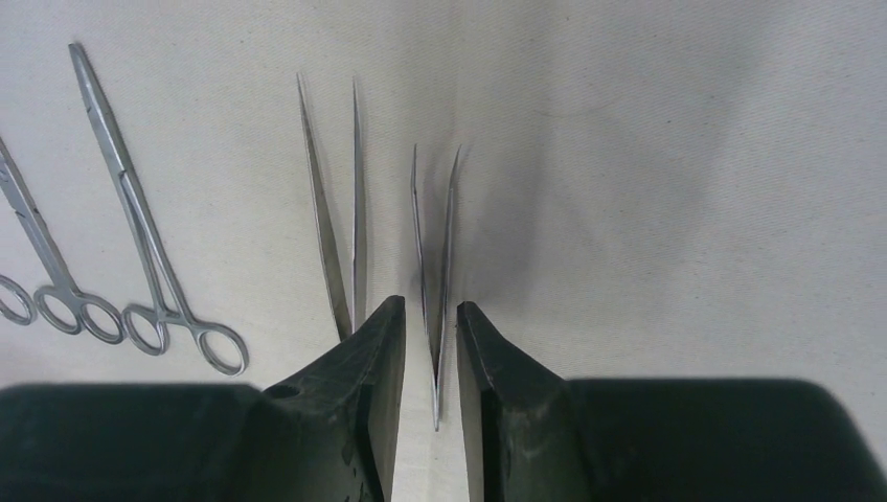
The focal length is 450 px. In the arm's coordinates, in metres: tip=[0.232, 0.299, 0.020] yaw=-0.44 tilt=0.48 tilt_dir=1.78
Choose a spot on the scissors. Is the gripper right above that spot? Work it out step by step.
Scissors: at (161, 316)
Where the gripper would land: (434, 300)
Offset right in the image ≈ -0.129 m
Offset up in the image ≈ -0.034 m
Image right, in the arm's axes = (cos(yaw), sin(yaw)) = (cos(-0.44), sin(-0.44)) = (0.905, -0.426)
Image up, in the arm's axes = (-sin(yaw), cos(yaw)) = (0.426, 0.905)
Move = offset right × image right + offset up × image up = -0.129 × (0.905, -0.426) + (-0.034) × (0.426, 0.905) = (-0.131, 0.024) m
Goal = tip + move = (0.232, 0.299) + (-0.131, 0.024) = (0.101, 0.323) m
Length of the move = √((-0.131)² + 0.024²) = 0.133 m
Lined up (within 0.02 m)? 0.133 ≥ 0.02, so no
